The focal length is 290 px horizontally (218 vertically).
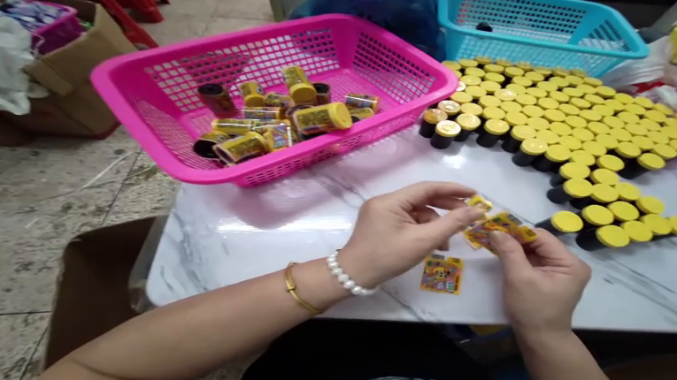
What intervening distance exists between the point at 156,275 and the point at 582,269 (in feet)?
1.315

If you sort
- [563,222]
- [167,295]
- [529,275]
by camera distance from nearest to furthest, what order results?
[529,275], [563,222], [167,295]

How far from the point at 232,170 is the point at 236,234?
110 mm

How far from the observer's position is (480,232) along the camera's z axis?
0.244 meters

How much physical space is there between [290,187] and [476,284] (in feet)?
0.855

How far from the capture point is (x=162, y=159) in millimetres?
288

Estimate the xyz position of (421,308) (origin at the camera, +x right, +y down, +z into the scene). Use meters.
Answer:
(0.084, 0.159, 0.272)

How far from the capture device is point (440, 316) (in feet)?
0.874

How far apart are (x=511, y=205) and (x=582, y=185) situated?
0.085m

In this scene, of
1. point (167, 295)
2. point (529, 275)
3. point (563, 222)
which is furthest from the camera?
point (167, 295)

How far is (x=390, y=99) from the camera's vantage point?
17.64 inches

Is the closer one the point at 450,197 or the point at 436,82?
the point at 450,197

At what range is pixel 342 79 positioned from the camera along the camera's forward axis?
0.480 meters

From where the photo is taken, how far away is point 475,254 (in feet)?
0.972

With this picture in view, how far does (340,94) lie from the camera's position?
0.462m

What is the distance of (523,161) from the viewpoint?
36.4 cm

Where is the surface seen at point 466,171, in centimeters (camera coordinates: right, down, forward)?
(17.4, -3.3, 36.4)

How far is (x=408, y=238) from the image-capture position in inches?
7.88

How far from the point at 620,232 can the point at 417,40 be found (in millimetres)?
475

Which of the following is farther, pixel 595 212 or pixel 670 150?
pixel 670 150

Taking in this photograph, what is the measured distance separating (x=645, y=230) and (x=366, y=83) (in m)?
0.459

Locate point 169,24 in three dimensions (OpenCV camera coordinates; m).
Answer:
(-0.886, -1.187, 1.818)

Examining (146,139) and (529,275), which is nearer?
(529,275)
